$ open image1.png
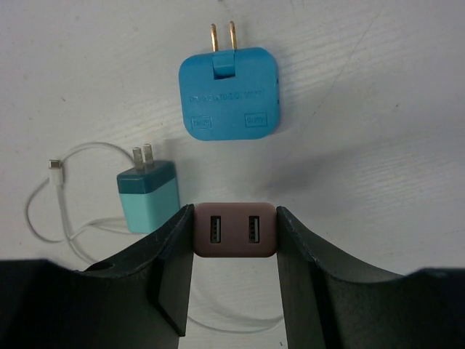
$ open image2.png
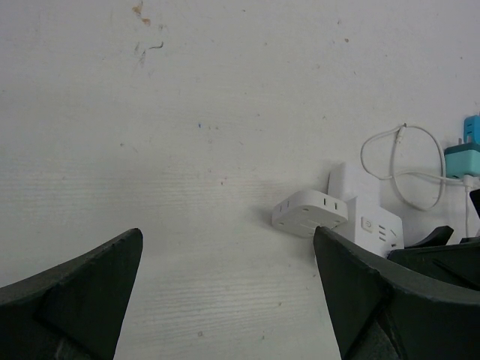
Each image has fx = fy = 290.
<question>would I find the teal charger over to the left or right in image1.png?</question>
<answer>Left</answer>
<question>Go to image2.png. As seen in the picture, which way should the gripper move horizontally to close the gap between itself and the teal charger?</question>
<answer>Right</answer>
